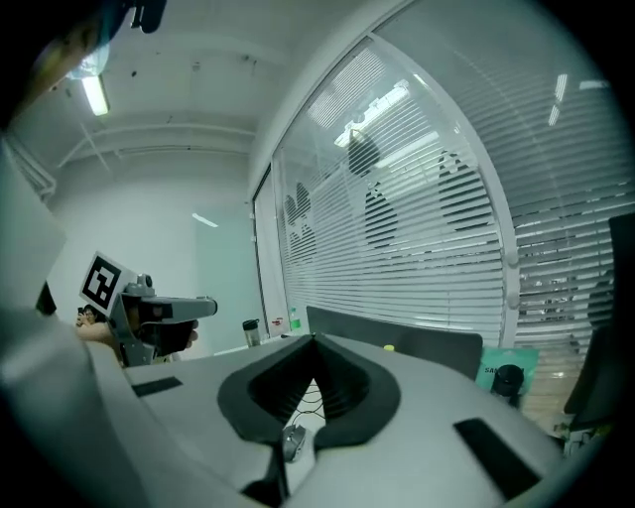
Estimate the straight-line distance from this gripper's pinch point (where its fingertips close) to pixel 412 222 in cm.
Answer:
47.4

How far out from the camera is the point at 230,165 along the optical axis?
197.1 cm

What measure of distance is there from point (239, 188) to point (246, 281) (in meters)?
1.393

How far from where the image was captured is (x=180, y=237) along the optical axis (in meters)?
1.564

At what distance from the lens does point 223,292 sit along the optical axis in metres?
1.734

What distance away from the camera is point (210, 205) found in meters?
1.784

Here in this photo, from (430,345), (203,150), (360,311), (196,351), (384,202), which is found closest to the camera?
(430,345)

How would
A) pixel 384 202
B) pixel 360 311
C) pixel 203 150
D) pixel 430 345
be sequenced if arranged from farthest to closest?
pixel 203 150 → pixel 360 311 → pixel 384 202 → pixel 430 345

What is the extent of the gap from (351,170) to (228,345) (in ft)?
7.537

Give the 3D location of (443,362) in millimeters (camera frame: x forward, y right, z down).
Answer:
(282, 336, 282)

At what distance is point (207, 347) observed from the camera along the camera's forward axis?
4.963 ft

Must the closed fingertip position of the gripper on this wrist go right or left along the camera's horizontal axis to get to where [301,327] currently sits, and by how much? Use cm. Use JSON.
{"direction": "left", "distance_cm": 9.7}

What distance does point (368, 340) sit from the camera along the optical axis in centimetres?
49.3

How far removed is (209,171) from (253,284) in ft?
6.130

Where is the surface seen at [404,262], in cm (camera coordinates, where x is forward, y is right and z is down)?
(45.7, 28.7, 1.5)

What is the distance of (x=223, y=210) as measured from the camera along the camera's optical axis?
72.96 inches

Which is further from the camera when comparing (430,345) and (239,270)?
(239,270)

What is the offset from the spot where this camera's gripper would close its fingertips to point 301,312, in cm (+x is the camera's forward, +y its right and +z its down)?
(94.5, -11.6, 34.2)

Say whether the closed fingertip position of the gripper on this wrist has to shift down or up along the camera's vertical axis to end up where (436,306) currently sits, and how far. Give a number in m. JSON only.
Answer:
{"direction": "down", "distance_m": 0.090}

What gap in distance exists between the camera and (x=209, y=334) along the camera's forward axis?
1561mm

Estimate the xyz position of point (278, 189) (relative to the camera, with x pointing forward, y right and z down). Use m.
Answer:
(1.215, -0.347, -0.602)

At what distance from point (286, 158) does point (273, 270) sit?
3.877 feet

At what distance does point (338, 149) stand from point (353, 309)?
773mm

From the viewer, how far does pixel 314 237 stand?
0.885 m

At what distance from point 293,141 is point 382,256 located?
43.31 inches

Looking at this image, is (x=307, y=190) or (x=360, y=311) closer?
(x=360, y=311)

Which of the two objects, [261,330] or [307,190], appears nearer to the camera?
[307,190]
